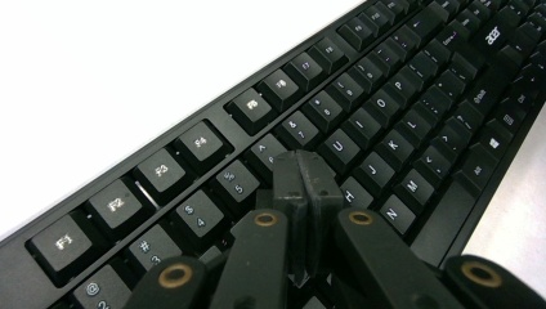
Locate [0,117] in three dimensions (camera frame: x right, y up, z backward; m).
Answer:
(-0.120, 0.016, -0.123)

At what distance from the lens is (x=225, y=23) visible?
0.568ft

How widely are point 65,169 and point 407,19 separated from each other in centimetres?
21.0

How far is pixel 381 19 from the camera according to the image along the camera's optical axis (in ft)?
0.555

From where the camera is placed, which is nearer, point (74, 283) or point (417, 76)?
point (74, 283)

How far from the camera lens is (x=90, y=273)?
0.092 meters

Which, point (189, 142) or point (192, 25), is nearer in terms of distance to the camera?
point (189, 142)

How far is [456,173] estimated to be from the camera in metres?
0.141

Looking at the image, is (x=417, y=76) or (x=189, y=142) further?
(x=417, y=76)

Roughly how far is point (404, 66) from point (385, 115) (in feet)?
0.130

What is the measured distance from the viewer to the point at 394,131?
0.458 feet

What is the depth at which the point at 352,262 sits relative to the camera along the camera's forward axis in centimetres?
6.1

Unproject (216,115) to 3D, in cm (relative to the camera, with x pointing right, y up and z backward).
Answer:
(-2.5, 1.7, -12.4)

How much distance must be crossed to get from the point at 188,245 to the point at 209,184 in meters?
0.024

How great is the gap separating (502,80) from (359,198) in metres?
0.139

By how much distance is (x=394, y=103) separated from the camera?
0.480 feet

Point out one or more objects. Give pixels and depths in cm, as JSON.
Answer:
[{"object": "letter keys", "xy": [386, 116], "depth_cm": 14.2}]

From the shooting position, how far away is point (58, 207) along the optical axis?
9.6 centimetres
